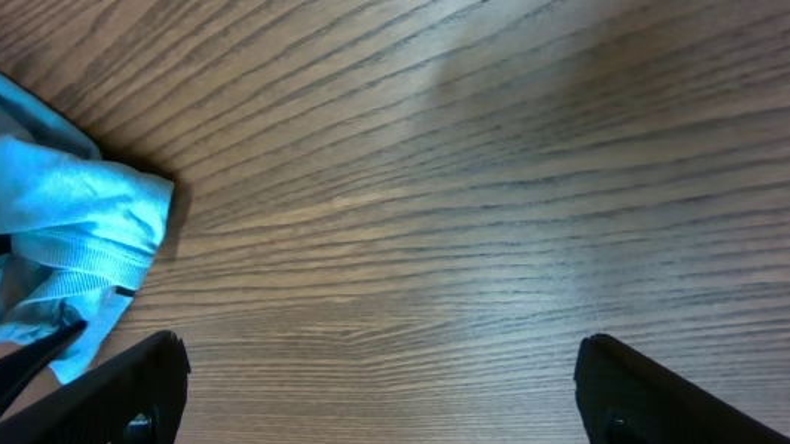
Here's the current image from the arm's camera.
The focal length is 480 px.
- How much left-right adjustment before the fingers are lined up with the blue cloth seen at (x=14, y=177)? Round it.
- 18 centimetres to the left, more or less.
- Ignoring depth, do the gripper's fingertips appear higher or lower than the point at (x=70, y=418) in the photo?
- The gripper's fingertips are higher in the photo.
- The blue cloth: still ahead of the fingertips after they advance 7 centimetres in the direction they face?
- yes
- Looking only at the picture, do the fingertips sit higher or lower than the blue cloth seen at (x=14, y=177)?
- In the picture, the fingertips appear lower than the blue cloth seen at (x=14, y=177).
